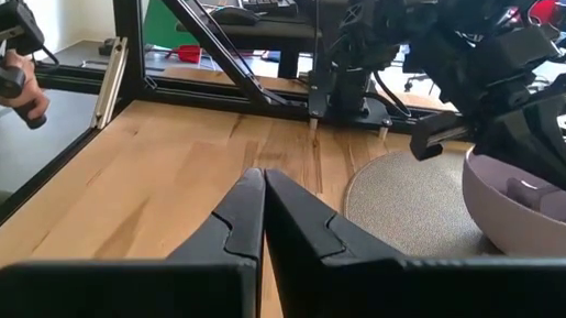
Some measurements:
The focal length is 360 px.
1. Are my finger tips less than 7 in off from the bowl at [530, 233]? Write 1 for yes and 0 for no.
0
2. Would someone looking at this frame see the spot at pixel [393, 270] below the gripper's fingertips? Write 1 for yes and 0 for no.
1
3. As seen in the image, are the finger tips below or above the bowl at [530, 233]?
above
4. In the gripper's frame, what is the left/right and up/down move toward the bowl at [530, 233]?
right 9.2 in, down 5.3 in
